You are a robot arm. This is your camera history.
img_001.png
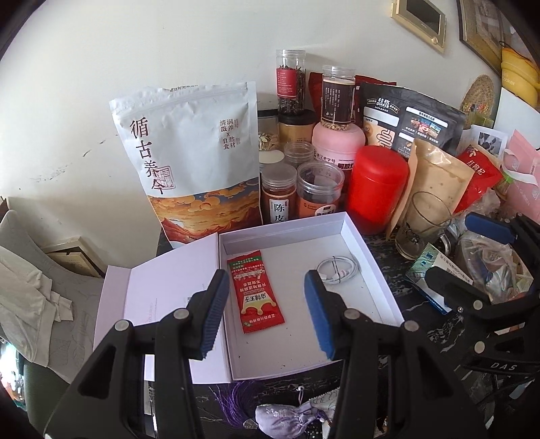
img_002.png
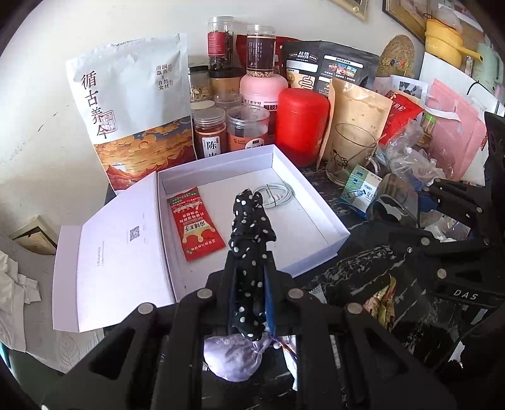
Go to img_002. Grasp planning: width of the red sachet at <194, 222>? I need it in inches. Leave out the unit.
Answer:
2.2
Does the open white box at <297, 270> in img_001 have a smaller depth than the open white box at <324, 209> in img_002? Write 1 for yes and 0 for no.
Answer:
0
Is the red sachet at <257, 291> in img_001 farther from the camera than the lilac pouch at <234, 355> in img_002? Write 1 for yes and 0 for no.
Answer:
1
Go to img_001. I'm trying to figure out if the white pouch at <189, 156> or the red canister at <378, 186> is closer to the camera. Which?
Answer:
white pouch
